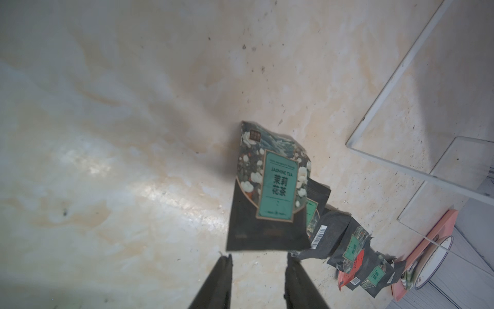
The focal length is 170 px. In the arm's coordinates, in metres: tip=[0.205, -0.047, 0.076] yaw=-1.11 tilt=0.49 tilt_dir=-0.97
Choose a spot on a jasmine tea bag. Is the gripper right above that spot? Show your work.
Jasmine tea bag: pixel (270, 192)
Going straight down, the gripper lands at: (217, 198)
Error right in the image ≈ 0.027 m
Error up in the image ≈ 0.020 m
Image right, in the arm's axes = (cos(yaw), sin(yaw)) = (cos(-1.11), sin(-1.11)) = (0.445, -0.896)
Image up, in the arm's axes = (-sin(yaw), cos(yaw)) = (0.896, 0.445)
Move = error right × image right + error up × image up = 0.027 × (0.445, -0.896) + 0.020 × (0.896, 0.445) = (0.030, -0.015) m
Goal = tip + move = (0.205, -0.047) + (0.030, -0.015) = (0.235, -0.062) m
Length of the move = √(0.030² + (-0.015)²) = 0.034 m
Lined up (within 0.02 m)? 0.034 ≥ 0.02, so no
